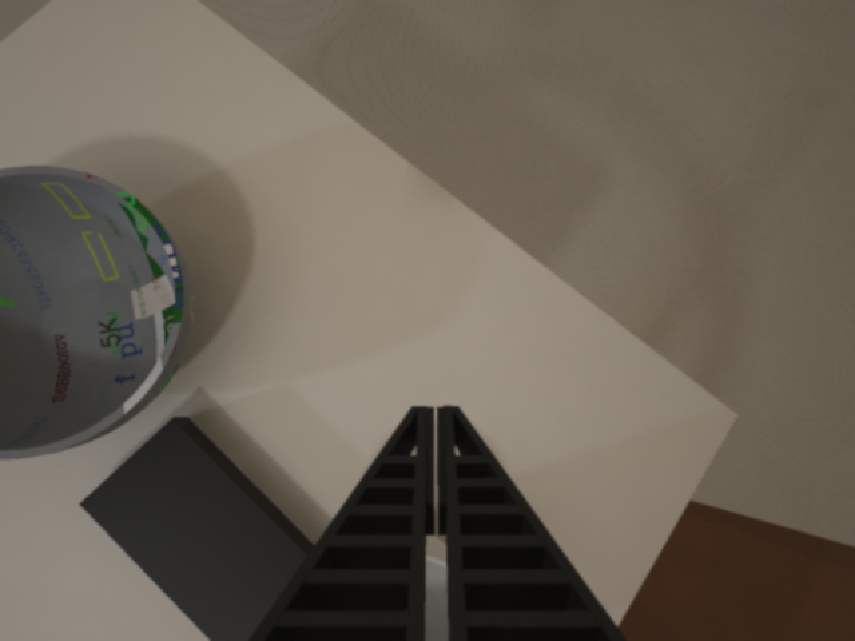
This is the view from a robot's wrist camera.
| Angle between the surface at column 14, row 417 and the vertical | 38 degrees |
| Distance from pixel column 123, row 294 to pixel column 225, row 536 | 0.163 m |
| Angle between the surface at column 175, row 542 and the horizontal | 0 degrees |
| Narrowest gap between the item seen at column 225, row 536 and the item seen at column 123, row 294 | 0.016 m |
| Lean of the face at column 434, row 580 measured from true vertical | 90 degrees |
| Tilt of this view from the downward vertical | 12 degrees |
